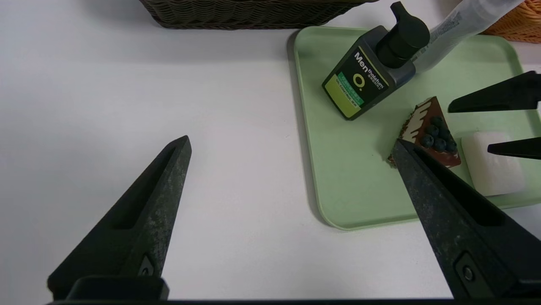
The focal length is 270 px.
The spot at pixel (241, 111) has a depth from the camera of 328 mm.
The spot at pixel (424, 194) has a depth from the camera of 101 mm.
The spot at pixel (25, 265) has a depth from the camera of 244 mm.
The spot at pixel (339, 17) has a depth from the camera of 401 mm.
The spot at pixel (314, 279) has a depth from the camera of 294 mm.
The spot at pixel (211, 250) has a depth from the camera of 280 mm.
